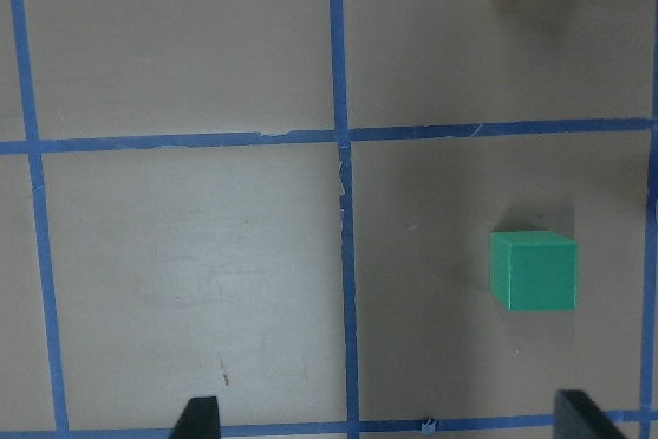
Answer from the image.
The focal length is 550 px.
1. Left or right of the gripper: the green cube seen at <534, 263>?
right
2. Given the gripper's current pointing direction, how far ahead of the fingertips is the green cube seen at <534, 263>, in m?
0.225
